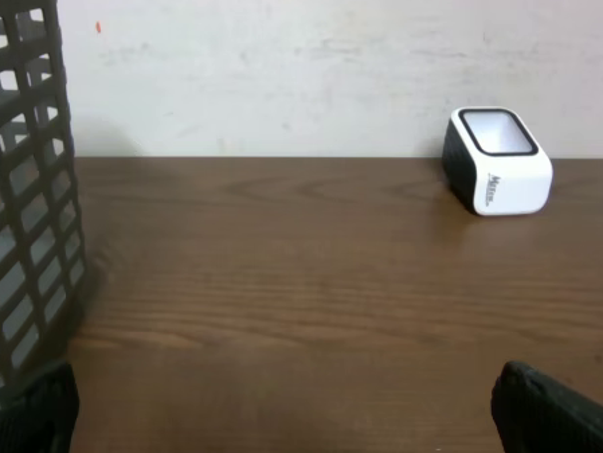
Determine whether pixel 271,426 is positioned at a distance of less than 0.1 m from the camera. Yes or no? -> no
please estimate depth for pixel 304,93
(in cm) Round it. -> 55 cm
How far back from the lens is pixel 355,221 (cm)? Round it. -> 47 cm
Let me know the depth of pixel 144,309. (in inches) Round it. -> 14 in
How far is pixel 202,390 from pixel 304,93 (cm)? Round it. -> 39 cm
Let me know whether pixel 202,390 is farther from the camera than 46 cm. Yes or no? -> no
